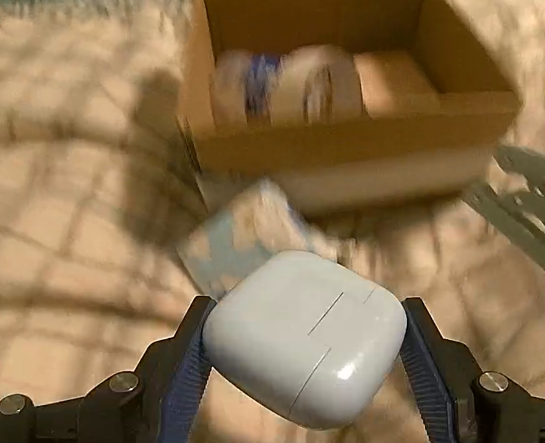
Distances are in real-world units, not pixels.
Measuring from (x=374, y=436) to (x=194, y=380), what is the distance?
0.14m

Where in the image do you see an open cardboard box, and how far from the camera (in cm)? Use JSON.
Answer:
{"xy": [354, 138], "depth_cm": 21.8}

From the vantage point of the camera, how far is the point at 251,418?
0.578 feet

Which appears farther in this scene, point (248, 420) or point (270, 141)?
point (270, 141)

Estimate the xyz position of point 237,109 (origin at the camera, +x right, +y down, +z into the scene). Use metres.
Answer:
(-0.028, -0.088, 0.304)

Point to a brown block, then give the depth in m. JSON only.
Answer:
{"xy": [396, 80], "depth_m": 0.327}

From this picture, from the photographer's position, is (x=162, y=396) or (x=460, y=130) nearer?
(x=162, y=396)

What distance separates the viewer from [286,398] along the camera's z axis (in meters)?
0.09

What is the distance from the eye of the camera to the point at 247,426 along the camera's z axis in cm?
17.2

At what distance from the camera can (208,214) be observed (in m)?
0.29

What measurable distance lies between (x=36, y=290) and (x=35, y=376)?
0.05 m

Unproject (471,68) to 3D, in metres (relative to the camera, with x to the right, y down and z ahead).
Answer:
(0.154, -0.120, 0.267)

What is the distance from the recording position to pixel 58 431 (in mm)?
66

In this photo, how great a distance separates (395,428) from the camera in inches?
7.21

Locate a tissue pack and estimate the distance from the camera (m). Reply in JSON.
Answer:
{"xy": [245, 235], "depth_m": 0.226}

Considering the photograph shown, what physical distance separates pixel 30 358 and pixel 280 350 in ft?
0.46

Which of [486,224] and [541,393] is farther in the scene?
[486,224]

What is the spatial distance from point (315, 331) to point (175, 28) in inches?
16.47

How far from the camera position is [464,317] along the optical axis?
0.691 ft

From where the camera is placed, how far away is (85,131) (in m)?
0.28
